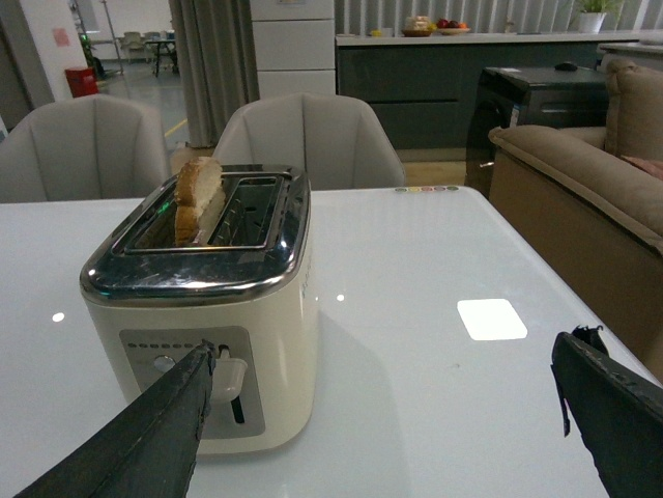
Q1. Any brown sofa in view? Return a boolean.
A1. true

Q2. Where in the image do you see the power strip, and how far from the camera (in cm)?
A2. I can't find the power strip in this picture.

